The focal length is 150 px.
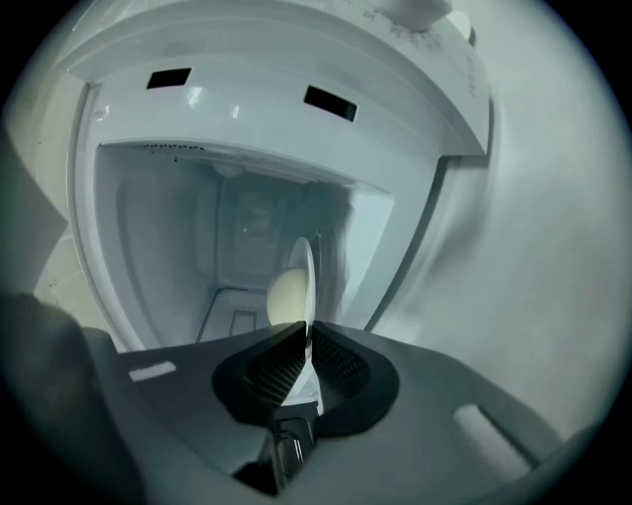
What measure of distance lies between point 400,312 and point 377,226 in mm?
81

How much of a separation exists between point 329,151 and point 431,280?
11.1cm

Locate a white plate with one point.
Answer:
(305, 276)

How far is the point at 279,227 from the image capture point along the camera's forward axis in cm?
34.7

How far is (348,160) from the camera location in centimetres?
6.9

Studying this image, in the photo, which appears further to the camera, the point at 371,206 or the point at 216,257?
the point at 216,257

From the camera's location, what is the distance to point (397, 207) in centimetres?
8.3

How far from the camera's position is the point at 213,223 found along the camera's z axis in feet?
0.964

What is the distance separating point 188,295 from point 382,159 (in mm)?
335

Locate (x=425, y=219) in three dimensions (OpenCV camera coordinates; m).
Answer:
(0.091, -0.025, 0.104)

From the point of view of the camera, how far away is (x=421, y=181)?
0.256 feet

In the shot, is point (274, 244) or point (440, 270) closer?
point (440, 270)

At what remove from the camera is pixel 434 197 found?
0.317 ft

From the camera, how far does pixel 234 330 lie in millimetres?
268

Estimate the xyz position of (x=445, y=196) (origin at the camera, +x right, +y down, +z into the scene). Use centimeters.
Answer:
(9.9, -4.0, 8.7)

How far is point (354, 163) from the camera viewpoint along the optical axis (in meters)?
0.070

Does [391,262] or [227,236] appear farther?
[227,236]

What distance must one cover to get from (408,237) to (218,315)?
0.362 metres
